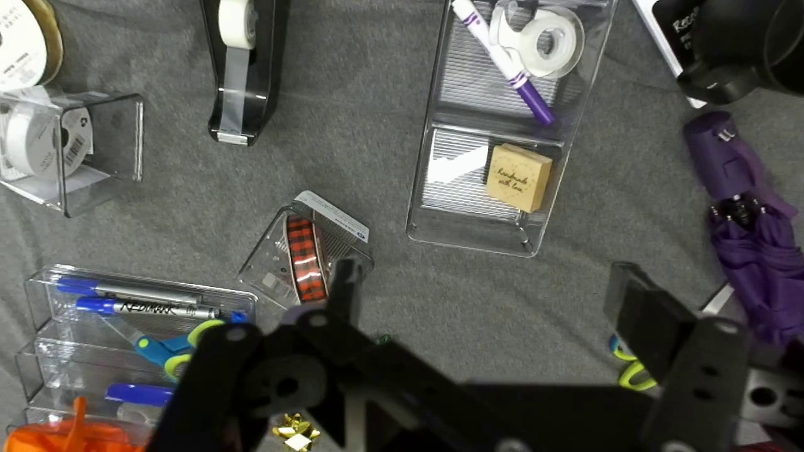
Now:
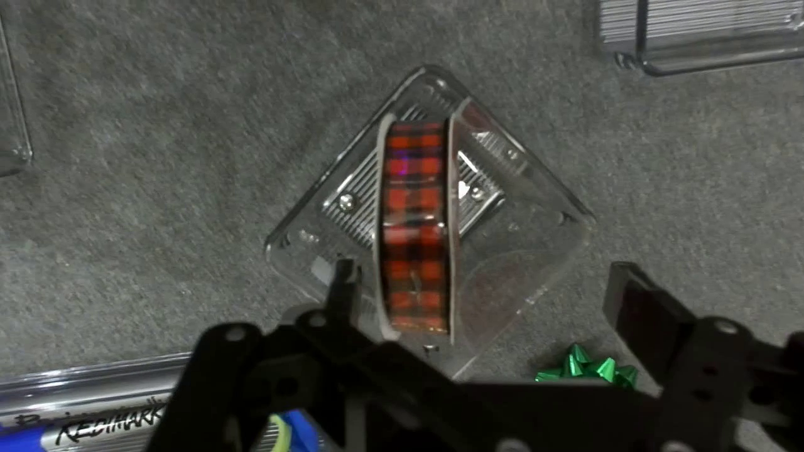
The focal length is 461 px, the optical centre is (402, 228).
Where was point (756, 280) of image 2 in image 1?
[484, 330]
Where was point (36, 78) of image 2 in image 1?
[152, 149]
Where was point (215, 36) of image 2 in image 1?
[238, 153]
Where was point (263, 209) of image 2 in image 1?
[243, 231]
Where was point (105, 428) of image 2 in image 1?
[145, 309]
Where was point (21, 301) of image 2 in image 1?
[118, 239]
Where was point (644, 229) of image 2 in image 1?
[429, 291]
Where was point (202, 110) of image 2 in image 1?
[224, 182]
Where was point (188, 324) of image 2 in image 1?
[195, 271]
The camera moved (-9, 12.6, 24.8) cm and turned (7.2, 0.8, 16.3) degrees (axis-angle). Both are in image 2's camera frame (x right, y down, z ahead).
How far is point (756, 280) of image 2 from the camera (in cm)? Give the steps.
Same point in image 1: (484, 330)
Lens distortion: small
Without the rotation = (484, 330) rotated by (-7.2, -0.8, -16.3) degrees = (514, 364)
Disparity in x = 514 − 756 = -242 px
Pixels from centre = 514 − 402 = 112 px
Depth = (focal length × move right − pixels from centre × move ahead) / disparity = (461 × (-9) − 112 × 24.8) / (-242) = (-4149 − 2777.6) / (-242) = -6926.6 / (-242) = 28.6 cm
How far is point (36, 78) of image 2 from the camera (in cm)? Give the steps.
Same point in image 1: (152, 149)
Lens distortion: small
Without the rotation = (152, 149) rotated by (-7.2, -0.8, -16.3) degrees = (141, 281)
Disparity in y = 281 − 78 = 203 px
Pixels from centre = 281 − 228 = 53 px
Depth = (focal length × move down − pixels from centre × move ahead) / disparity = (461 × 12.6 − 53 × 24.8) / 203 = (5808.6 − 1314.4) / 203 = 4494.2 / 203 = 22.1 cm
